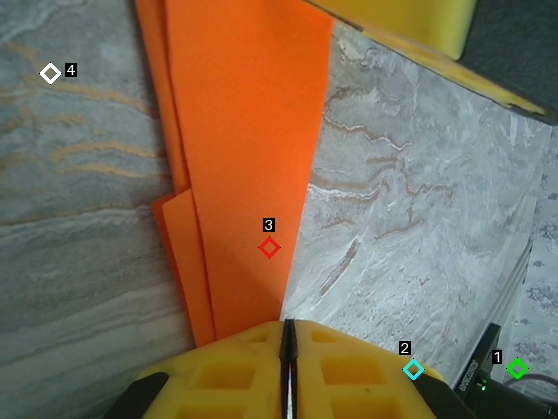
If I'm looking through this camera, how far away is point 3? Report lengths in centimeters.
8.1 cm
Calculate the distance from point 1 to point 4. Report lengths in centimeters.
79.8 cm
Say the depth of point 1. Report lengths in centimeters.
62.0 cm
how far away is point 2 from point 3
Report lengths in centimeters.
3.9 cm
